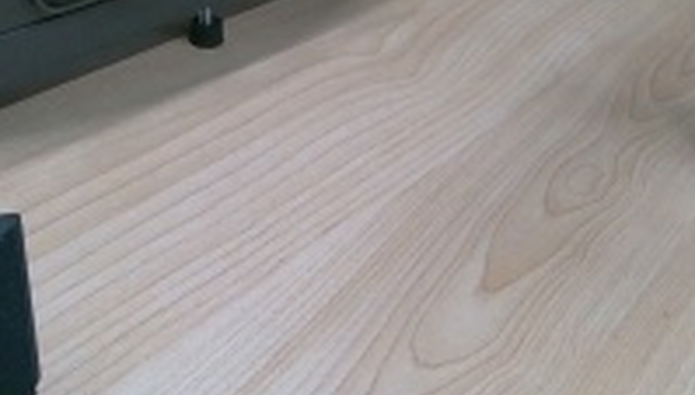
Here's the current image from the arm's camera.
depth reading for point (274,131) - 12 inches
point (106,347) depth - 8 inches
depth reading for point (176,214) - 10 inches
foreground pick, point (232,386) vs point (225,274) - Point (232,386)
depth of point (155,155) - 11 inches
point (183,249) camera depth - 10 inches
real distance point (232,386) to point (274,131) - 5 inches
